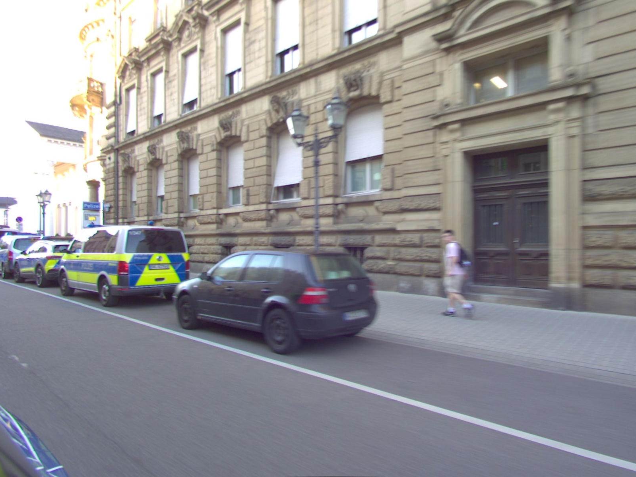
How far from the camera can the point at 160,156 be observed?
21.6m

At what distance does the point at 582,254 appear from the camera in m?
8.01

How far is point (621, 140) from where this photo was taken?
758 centimetres

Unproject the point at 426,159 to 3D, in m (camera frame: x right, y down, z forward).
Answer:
(2.93, -2.07, 10.55)

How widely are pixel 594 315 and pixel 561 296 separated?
67 centimetres

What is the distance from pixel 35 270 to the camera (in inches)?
569

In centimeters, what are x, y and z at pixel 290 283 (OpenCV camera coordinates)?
(-37, 59, 542)

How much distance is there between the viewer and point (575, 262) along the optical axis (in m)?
8.03

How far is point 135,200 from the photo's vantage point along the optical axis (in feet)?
82.7

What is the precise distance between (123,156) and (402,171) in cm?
1936

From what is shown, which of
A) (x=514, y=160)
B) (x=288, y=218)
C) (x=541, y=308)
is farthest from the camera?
(x=288, y=218)

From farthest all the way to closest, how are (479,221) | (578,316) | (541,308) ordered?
(479,221) → (541,308) → (578,316)

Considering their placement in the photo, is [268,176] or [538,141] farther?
[268,176]

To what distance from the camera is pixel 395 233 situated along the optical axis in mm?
11466

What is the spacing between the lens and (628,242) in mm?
7443

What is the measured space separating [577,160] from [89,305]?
11.7 m

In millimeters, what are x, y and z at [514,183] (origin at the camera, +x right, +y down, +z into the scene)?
(4786, -1296, 9444)

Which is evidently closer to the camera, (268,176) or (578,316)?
(578,316)

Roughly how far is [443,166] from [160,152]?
16.5m

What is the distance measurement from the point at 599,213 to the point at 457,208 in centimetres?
298

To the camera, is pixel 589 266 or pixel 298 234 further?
pixel 298 234

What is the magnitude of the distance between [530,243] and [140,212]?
2108cm

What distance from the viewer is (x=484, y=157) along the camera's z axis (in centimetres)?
1001
